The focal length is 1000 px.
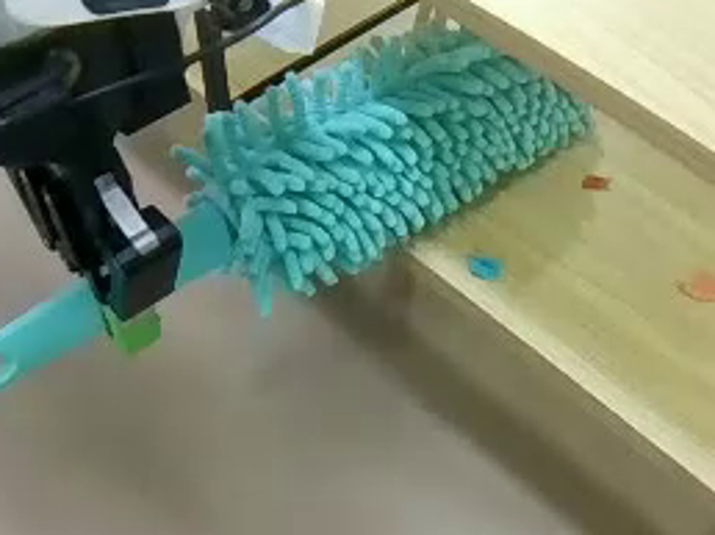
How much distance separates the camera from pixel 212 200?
0.479 meters

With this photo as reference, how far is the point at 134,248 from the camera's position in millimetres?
380

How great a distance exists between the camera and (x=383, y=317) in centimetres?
72.4

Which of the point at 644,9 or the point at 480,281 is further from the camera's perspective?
the point at 480,281

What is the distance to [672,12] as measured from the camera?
400 mm

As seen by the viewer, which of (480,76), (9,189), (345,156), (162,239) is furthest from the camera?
(9,189)

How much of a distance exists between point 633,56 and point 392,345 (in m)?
0.365

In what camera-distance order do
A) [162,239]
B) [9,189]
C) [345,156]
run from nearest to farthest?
[162,239] → [345,156] → [9,189]

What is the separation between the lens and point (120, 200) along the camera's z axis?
1.253 feet

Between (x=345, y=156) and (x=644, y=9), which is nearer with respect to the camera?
(x=644, y=9)

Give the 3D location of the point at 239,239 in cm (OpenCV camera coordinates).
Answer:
(-5.7, -1.4, 48.2)

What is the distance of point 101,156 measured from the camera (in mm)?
375

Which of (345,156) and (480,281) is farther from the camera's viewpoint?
(480,281)

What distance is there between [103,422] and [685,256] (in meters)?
0.397

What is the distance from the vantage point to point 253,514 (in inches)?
24.62

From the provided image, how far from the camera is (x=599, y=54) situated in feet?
1.249

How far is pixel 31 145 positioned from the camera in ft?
1.154

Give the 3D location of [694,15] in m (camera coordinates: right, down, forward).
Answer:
(0.142, -0.108, 0.400)

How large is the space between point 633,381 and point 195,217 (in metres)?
0.237

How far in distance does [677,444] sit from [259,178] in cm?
24.4

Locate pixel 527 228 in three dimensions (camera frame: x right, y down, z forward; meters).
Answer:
(0.097, -0.023, 0.567)

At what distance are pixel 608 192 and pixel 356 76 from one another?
17.5cm

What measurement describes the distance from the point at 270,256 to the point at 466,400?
0.247 metres
